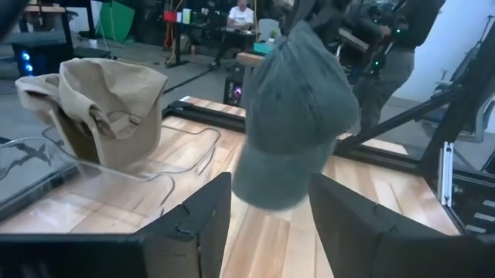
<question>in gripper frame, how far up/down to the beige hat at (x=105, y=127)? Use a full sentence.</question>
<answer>The up/down move of the end effector in its own frame that lines it up with the beige hat at (x=105, y=127) is 2.5 inches down.</answer>
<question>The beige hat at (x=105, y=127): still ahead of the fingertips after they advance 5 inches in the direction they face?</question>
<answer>yes</answer>
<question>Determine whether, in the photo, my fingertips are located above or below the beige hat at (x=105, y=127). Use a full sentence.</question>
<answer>The fingertips appear below the beige hat at (x=105, y=127) in the photo.</answer>
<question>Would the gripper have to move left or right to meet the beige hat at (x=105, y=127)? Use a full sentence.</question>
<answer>To line up with the beige hat at (x=105, y=127), the gripper must shift left.</answer>
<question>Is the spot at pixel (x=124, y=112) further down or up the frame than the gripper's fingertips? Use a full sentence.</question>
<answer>The spot at pixel (x=124, y=112) is further up in the frame.</answer>
